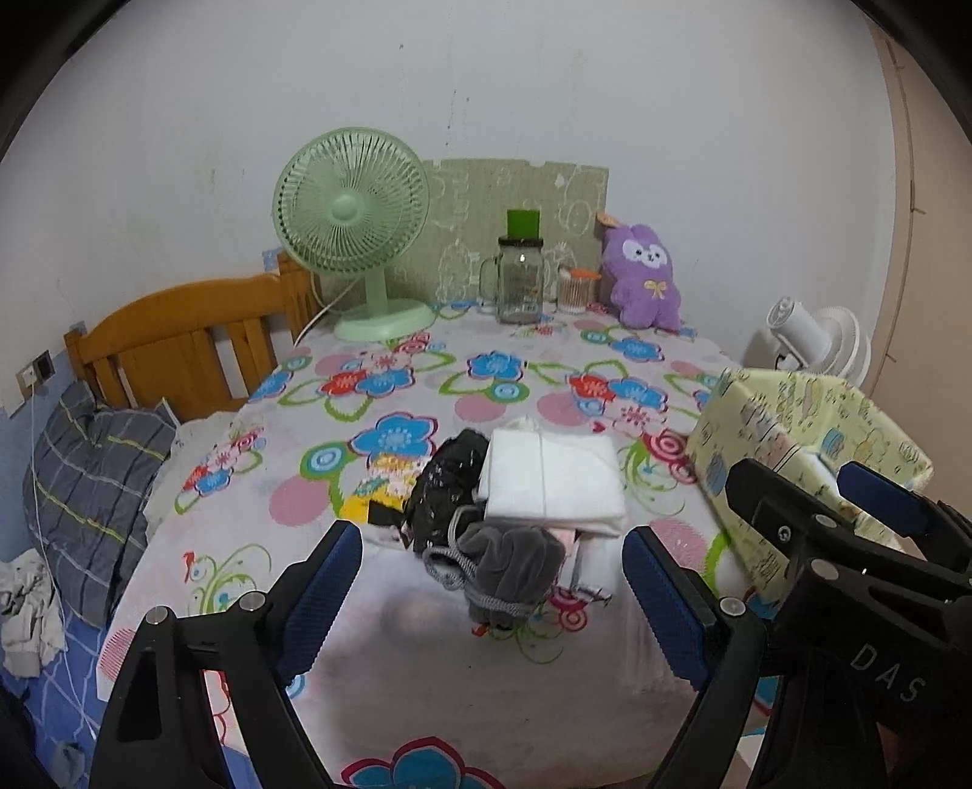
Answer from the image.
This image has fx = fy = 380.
depth of the green fan = 37.4 centimeters
the white cloth near (562, 480) width estimate = 8.6 centimeters
the white cloth near (562, 480) depth value = 21.8 centimeters
